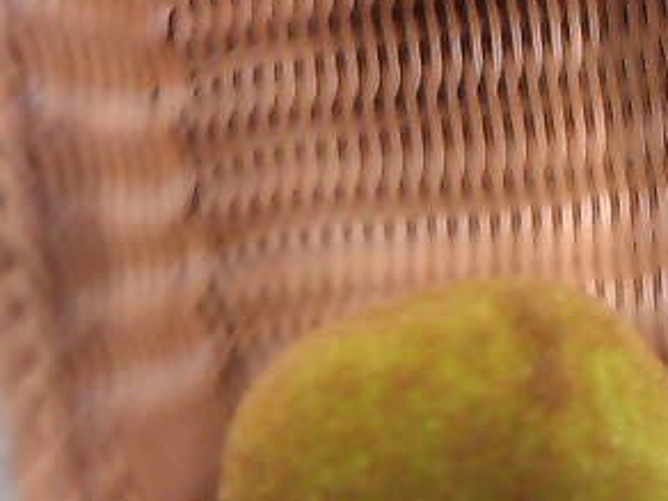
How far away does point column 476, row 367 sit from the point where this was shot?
104 millimetres

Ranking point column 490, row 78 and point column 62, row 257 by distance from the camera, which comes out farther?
Point column 490, row 78

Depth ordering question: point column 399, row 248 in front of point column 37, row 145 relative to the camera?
Nope

